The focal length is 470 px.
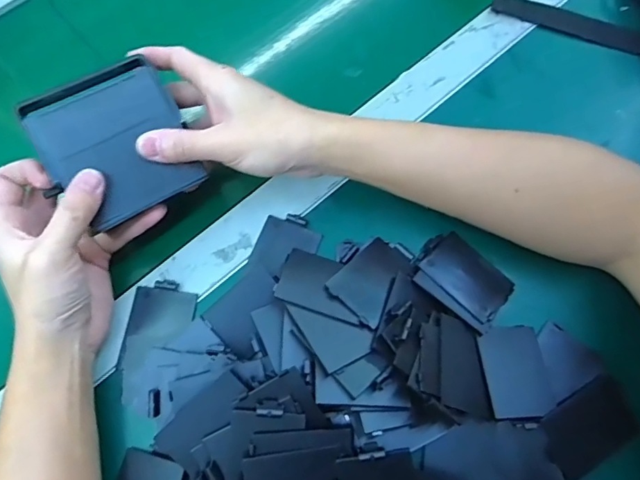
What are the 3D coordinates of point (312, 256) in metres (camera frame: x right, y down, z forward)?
(-0.005, 0.012, 0.351)

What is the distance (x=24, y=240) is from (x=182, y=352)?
0.120 m

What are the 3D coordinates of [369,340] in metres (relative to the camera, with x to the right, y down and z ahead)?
(0.033, 0.066, 0.311)

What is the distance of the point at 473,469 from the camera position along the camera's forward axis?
0.995 ft

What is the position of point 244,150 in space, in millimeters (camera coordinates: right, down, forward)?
(-49, -58, 308)

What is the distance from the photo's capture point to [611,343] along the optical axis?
321 millimetres

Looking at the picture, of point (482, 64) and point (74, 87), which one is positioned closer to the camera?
point (74, 87)

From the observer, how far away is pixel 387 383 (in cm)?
30.1

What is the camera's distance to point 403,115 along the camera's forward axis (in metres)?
0.395

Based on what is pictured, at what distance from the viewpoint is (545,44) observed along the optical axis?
15.98 inches

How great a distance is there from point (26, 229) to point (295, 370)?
19.3cm

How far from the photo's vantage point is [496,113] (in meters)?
0.398

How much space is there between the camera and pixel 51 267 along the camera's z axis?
28.0 centimetres

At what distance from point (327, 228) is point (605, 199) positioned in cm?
18.7

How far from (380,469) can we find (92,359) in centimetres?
20.2

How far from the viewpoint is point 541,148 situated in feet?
0.956

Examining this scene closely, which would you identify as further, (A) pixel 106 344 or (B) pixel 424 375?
(A) pixel 106 344

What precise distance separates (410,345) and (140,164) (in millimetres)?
212

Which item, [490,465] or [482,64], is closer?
[490,465]

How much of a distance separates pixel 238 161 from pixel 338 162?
66mm

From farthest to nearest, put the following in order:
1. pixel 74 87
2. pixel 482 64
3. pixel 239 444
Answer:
pixel 482 64 → pixel 74 87 → pixel 239 444

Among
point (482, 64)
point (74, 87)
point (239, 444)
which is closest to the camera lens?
point (239, 444)

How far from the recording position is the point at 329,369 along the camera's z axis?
298 mm
